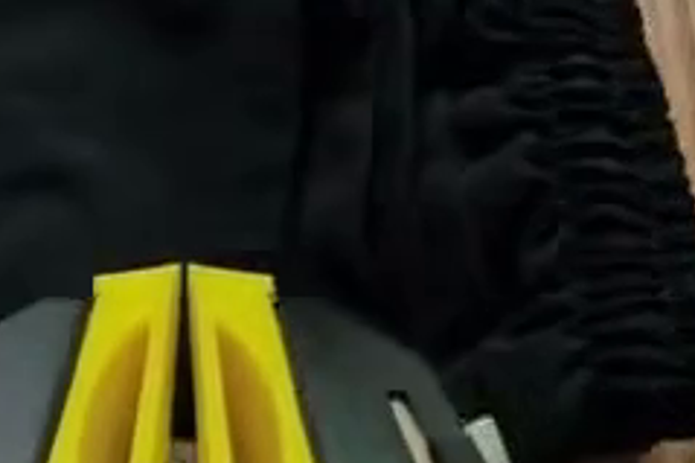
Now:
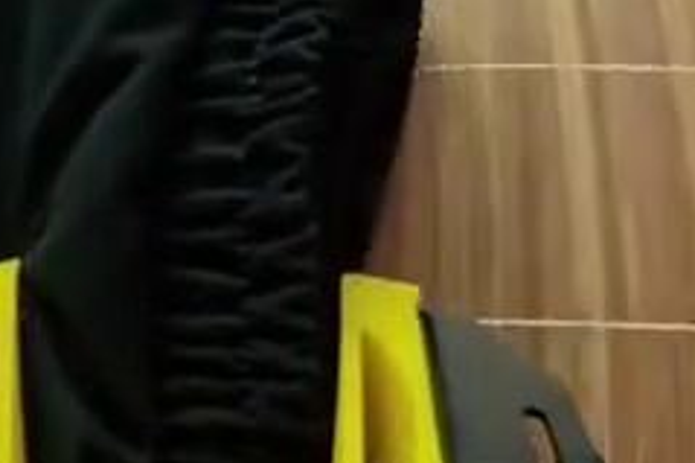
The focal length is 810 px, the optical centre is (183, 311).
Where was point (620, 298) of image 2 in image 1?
hidden
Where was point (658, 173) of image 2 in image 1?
hidden
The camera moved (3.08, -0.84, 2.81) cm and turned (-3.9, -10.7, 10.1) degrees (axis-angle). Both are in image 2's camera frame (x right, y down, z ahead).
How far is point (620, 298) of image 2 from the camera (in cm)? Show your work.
Match in image 1: hidden, so can't triangulate
Estimated depth ~ 17.5 cm
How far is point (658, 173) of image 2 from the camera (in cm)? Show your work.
Match in image 1: hidden, so can't triangulate
Estimated depth ~ 18.1 cm
